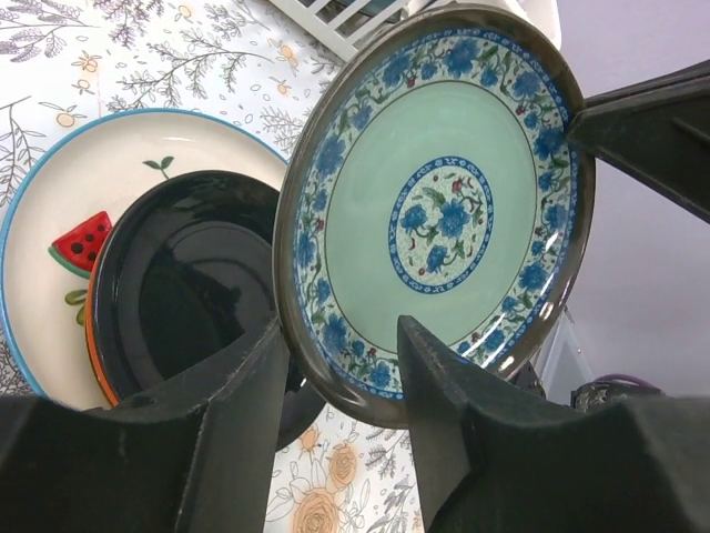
<question>left or right for the white plate at (94, 171)</question>
<answer>left</answer>
<question>The white plate at (94, 171): how far in front of the fingers, along the direction the hand points, in centimetres? Roughly is fine. Write numbers in words.</question>
<answer>ten centimetres</answer>
